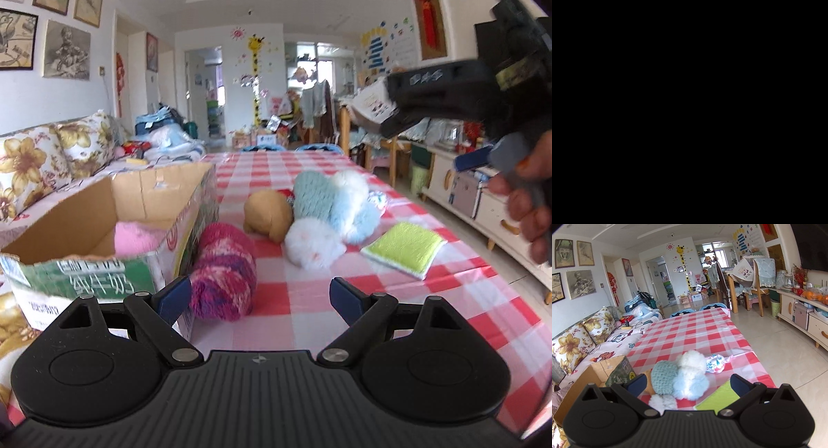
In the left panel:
Tell me the distance between the cardboard box at (x=103, y=220) and the spot at (x=138, y=46). Tell me briefly.
Answer:
Somewhere around 2916 mm.
I need to know which is nearer the camera, the spot at (x=260, y=265) or the spot at (x=138, y=46). Tell me briefly.
Answer:
Should be the spot at (x=260, y=265).
Which has the larger depth value, the cardboard box at (x=103, y=220) or the spot at (x=451, y=283)? Answer in a sentence.
Answer:
My answer is the cardboard box at (x=103, y=220).
Give me the direct distance from the checked tablecloth at (x=305, y=305) to the spot at (x=109, y=97). Answer in a sentence.
Answer:
They're about 2230 mm apart.
Of the checked tablecloth at (x=305, y=305) and the spot at (x=270, y=86), is the latter farther from the camera? (yes/no)
Answer:
Yes.
